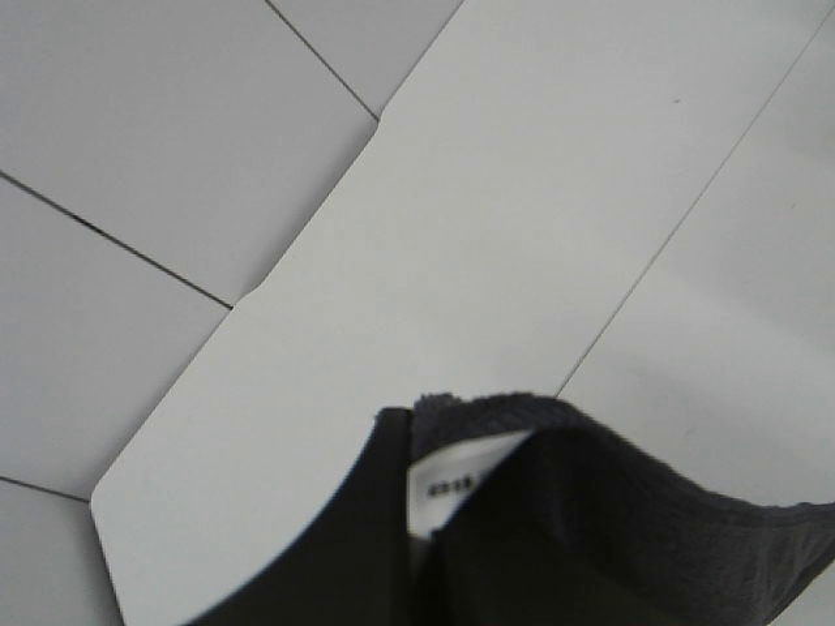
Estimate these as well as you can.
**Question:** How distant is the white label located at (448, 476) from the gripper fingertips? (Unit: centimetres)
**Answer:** I estimate 3.1cm.

